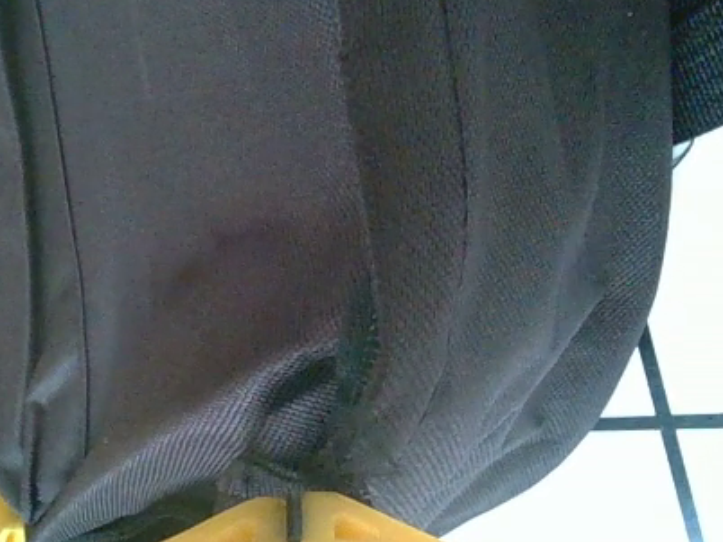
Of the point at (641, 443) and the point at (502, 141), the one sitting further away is the point at (641, 443).
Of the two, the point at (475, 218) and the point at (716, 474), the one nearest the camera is the point at (475, 218).
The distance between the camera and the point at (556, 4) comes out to 0.134 meters.
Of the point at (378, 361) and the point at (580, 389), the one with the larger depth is the point at (580, 389).
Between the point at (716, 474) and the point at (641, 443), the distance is 0.018 meters.
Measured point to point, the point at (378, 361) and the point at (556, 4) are 0.079 meters apart.
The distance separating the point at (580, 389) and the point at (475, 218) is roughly 0.082 meters.
